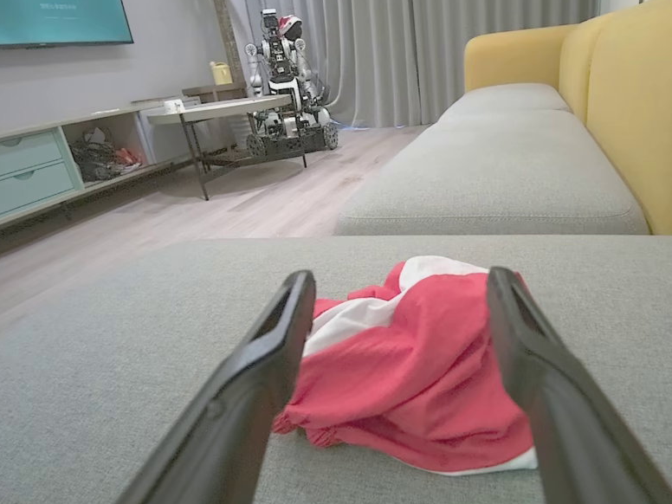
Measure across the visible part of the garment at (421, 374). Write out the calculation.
Physical size ~ 12.9 cm
Edge pixels: (402, 461), (447, 259)
Size in pixels = sqrt((447 - 402)**2 + (461 - 259)**2) = 207 px
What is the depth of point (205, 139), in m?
3.23
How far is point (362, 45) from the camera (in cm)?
387.3
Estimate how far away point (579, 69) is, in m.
1.67
